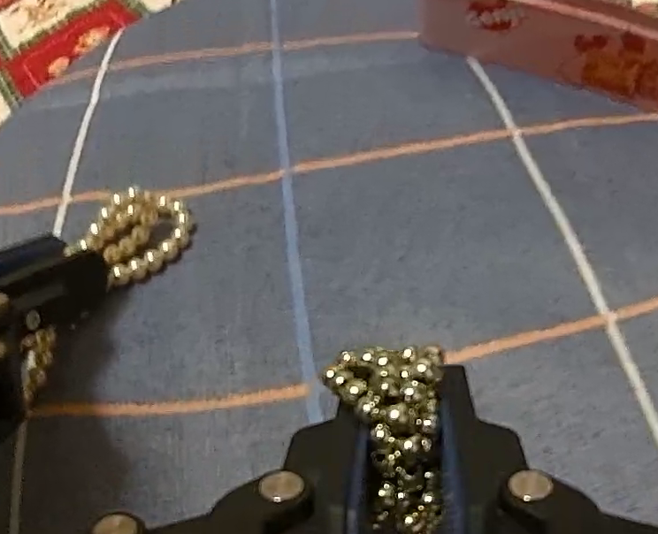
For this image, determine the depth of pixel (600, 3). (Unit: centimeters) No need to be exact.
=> 18 centimeters from the camera.
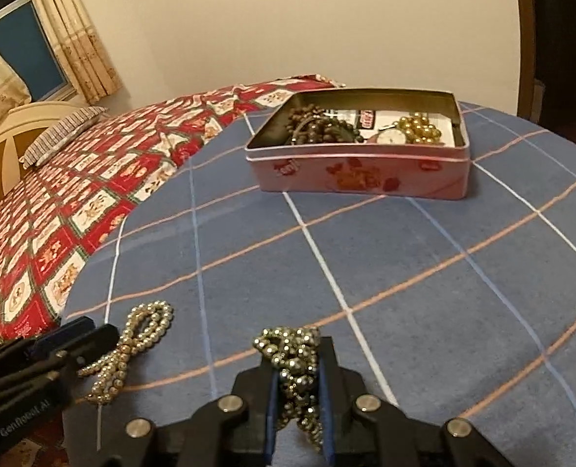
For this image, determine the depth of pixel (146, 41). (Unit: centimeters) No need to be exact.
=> 179 centimeters from the camera.
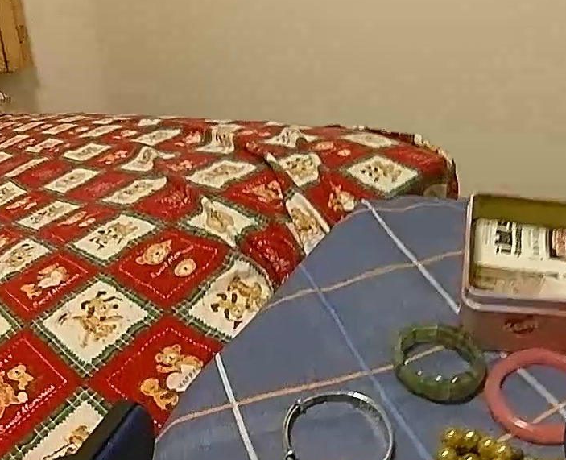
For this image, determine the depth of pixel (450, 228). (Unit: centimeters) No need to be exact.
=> 45 centimeters from the camera.
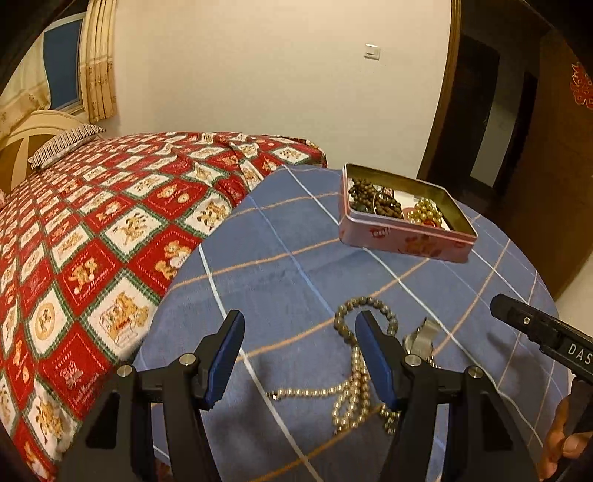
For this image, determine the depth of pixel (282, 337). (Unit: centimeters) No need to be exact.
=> 18 centimeters from the camera.
